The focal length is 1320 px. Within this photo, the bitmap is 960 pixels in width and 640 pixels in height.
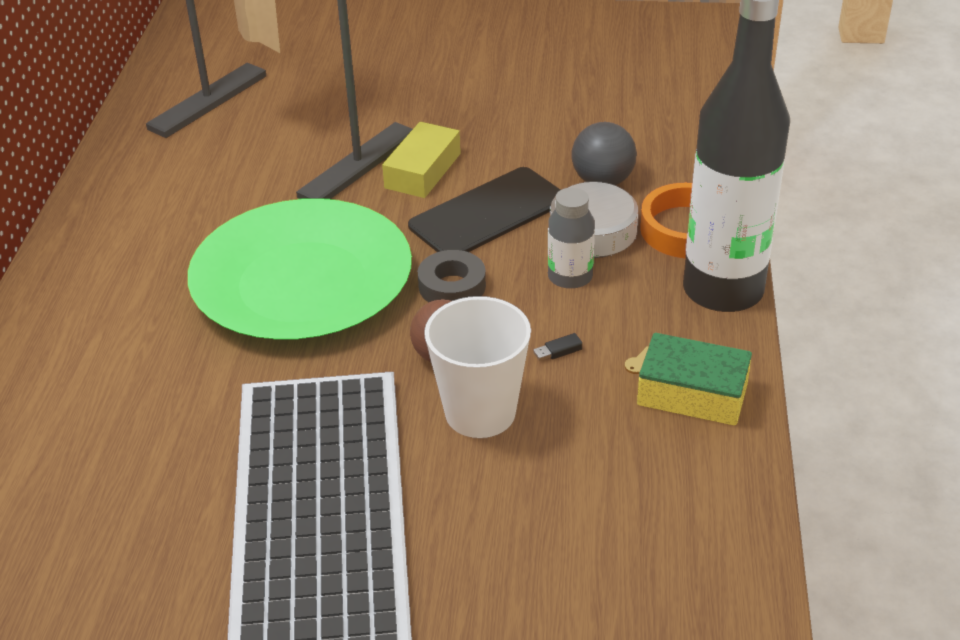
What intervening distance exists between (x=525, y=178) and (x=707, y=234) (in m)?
0.262

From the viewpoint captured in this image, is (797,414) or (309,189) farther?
(797,414)

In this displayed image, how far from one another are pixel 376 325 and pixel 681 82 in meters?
0.527

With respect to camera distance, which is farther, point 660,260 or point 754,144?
point 660,260

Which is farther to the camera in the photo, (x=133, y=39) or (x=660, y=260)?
(x=133, y=39)

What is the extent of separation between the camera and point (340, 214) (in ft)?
4.310

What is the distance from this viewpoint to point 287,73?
1.557 m

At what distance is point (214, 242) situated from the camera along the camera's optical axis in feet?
4.198

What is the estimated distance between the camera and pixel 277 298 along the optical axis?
124.0 cm

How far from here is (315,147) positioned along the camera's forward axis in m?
1.438

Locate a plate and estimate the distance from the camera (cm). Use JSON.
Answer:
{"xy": [299, 268], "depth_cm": 127.3}

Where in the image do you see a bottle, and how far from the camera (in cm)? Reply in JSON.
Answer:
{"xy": [738, 172], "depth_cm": 111.6}

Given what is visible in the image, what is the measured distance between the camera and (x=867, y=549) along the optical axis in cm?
195.0

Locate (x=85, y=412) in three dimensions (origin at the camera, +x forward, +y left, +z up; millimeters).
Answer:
(1137, 339, -79)

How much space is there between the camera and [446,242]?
1292 millimetres

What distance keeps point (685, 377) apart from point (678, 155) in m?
0.386

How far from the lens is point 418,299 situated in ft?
4.070

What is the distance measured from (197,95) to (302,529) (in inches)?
26.31

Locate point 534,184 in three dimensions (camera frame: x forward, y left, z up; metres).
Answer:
(1.362, -0.056, 0.139)
